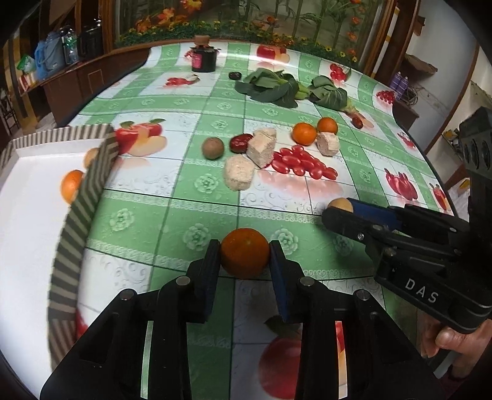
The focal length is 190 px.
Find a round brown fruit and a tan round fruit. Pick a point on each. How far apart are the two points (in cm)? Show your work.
Round brown fruit: at (212, 146), depth ≈ 17.4 cm
Tan round fruit: at (340, 203), depth ≈ 14.1 cm
Gap in the image plane ≈ 12.2 cm
Depth gap = 17.4 − 14.1 = 3.3 cm
Distance = √(gap in the image plane² + depth gap²) = √(12.2² + 3.3²) = 12.6 cm
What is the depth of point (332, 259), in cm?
14.3
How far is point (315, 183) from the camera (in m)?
0.19
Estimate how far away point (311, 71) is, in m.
0.41
